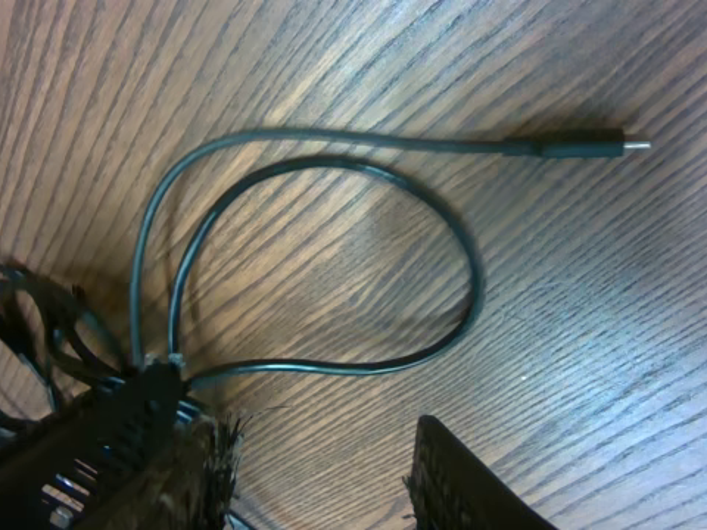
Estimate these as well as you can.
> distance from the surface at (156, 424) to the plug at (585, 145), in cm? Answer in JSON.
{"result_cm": 18.5}
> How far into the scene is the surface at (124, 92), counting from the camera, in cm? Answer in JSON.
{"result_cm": 18.8}
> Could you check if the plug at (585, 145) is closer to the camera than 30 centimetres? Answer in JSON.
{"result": true}
